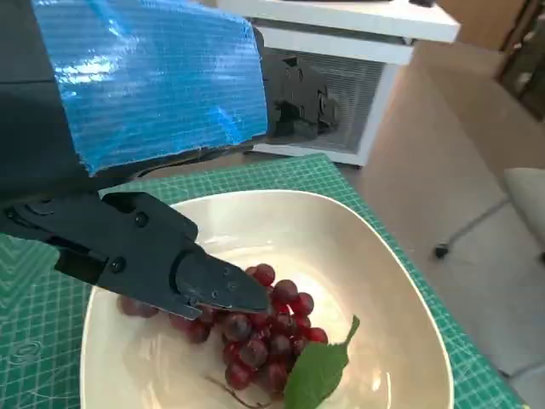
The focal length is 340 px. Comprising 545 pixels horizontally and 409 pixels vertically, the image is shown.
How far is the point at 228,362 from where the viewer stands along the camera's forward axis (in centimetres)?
23.9

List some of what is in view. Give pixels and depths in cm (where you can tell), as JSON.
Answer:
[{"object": "green leaf", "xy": [319, 375]}, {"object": "cream plate", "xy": [341, 231], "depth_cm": 33.3}]

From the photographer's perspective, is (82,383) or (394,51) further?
(394,51)

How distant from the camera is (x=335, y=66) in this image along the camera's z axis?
155.9 cm

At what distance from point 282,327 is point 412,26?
137.2 cm

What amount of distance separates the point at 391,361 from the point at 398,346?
1.3cm

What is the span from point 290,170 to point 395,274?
22.8 cm

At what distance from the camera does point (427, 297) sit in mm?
320

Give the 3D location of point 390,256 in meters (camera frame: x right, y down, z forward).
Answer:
(0.104, 0.043, 0.292)

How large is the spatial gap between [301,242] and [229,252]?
0.075 m

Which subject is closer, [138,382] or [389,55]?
[138,382]

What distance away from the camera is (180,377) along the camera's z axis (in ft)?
0.805

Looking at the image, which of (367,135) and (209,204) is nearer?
(209,204)

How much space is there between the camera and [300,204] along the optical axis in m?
0.337

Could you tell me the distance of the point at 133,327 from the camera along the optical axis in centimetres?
24.4

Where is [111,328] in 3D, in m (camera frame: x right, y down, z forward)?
(-0.108, 0.082, 0.224)

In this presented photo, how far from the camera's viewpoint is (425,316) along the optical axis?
25.1 cm

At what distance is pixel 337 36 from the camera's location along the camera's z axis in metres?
1.329
